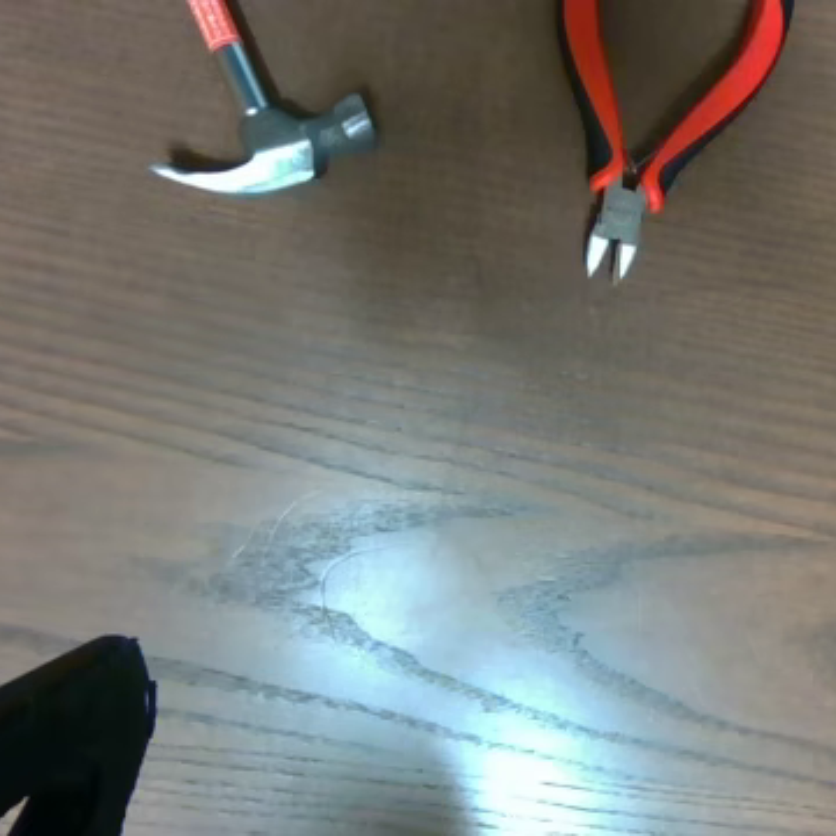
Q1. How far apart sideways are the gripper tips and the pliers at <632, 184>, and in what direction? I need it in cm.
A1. right: 3.5

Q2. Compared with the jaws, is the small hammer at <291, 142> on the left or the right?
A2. left

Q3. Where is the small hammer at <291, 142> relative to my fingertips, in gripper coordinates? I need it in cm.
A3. left: 6.8, up: 4.8 and forward: 16.4

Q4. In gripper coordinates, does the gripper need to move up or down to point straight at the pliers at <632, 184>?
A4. up

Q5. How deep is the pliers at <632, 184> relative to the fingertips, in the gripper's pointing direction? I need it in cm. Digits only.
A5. 17.3

